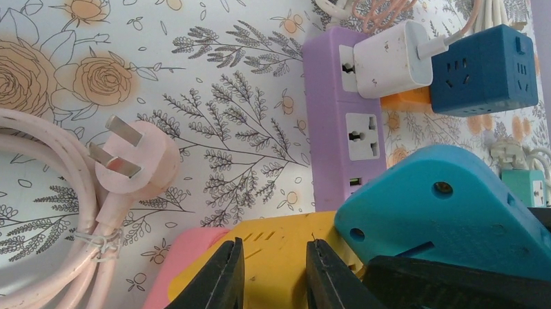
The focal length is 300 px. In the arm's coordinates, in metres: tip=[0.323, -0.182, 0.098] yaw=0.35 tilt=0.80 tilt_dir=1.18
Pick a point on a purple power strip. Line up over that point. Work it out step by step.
Purple power strip: at (339, 172)
Going straight down, the gripper lands at: (184, 226)
Offset right in the picture ≈ 0.099 m
Offset up in the picture ≈ 0.031 m
Picture right, in the arm's axes = (cos(yaw), sin(yaw)) = (cos(0.35), sin(0.35)) = (0.939, 0.343)
Picture up, in the arm's axes = (-sin(yaw), cos(yaw)) = (-0.343, 0.939)
Move = offset right × picture right + offset up × picture up = 0.099 × (0.939, 0.343) + 0.031 × (-0.343, 0.939) = (0.082, 0.063) m
Target = tip + move = (0.323, -0.182) + (0.082, 0.063) = (0.405, -0.119) m
Length of the move = √(0.082² + 0.063²) = 0.103 m
Lined up before moving (within 0.02 m)? 0.103 ≥ 0.02, so no
